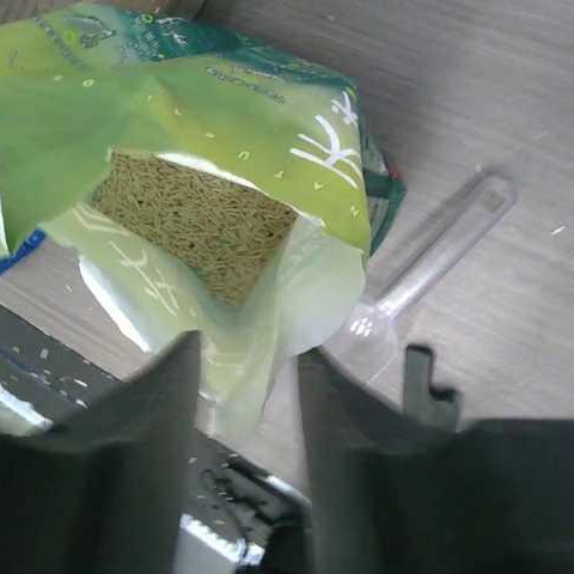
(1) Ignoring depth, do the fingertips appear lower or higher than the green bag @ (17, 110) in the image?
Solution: lower
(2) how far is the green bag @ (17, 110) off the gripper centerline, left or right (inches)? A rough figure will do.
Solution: 3 to the left
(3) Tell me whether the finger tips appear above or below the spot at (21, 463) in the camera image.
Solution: above
